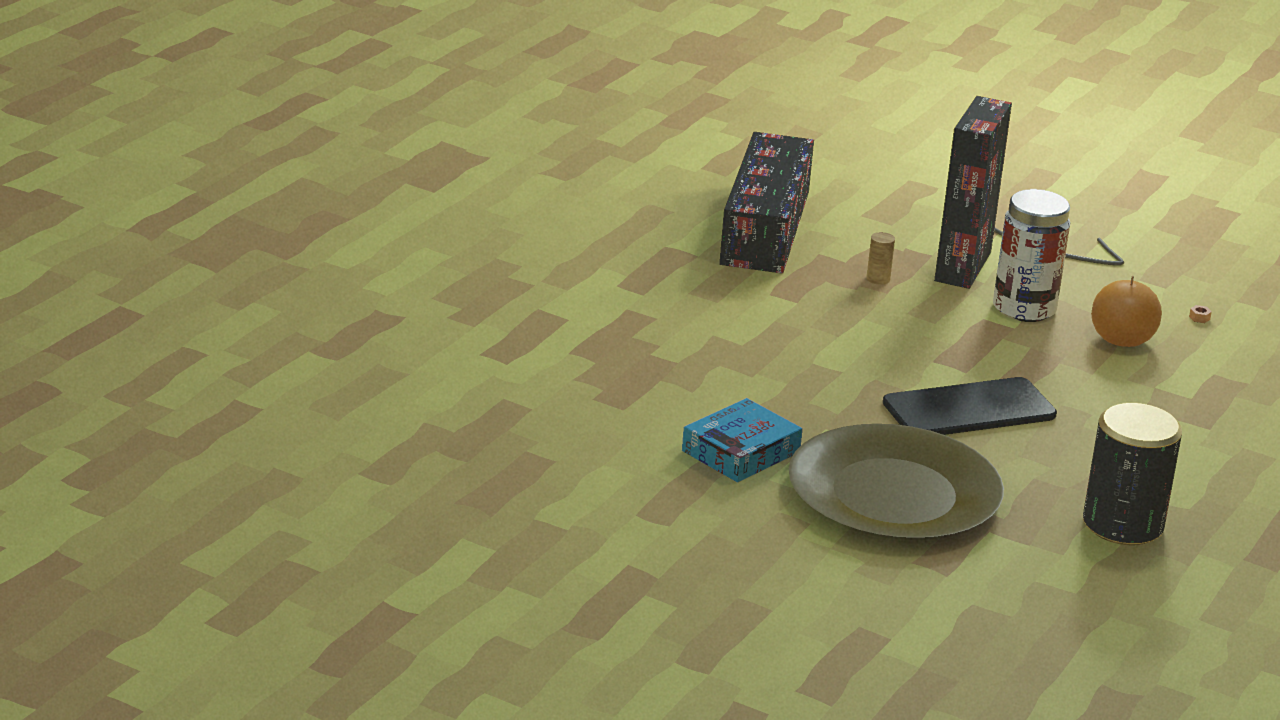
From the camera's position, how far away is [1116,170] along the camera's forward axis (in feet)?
10.199

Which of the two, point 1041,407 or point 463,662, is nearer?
point 463,662

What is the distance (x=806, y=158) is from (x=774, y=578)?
2.421 ft

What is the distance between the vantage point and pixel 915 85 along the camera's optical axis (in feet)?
10.805

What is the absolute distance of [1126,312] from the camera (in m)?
2.689

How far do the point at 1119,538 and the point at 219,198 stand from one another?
1.078 metres

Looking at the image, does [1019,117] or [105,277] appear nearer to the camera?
[105,277]

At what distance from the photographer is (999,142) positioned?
9.160 feet

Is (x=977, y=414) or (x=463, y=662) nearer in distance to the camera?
(x=463, y=662)

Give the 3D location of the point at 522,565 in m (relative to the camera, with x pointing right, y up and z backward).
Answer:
(-0.102, -0.178, -2.311)

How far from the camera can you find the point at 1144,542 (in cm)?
239.6

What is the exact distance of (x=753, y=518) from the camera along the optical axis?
7.874 feet

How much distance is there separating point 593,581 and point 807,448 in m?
0.292

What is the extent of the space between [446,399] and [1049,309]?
0.650m

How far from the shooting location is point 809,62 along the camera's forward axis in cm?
333.7

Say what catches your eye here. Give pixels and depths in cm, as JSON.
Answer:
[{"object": "jar", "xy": [1032, 255], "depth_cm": 272.0}, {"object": "nut", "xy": [1200, 314], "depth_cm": 278.1}]

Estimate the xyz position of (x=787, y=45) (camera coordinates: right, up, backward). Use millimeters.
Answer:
(187, 399, -3382)

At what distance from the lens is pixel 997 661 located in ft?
7.312
